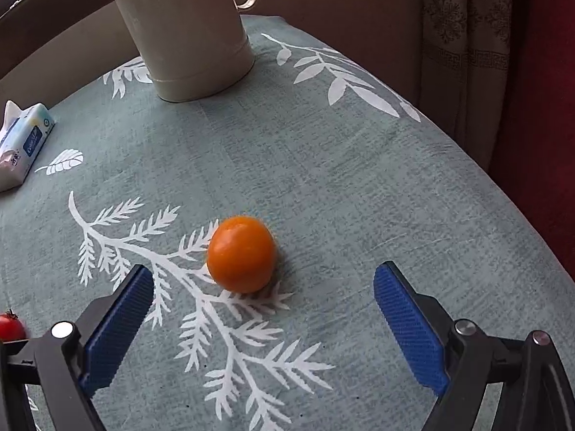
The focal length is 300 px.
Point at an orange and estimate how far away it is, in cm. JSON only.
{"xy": [242, 252], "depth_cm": 14.8}
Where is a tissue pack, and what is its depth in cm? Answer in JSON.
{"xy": [9, 159], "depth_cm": 28.8}
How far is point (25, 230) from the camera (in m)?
0.241
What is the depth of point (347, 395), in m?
0.113
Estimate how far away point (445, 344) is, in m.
0.063
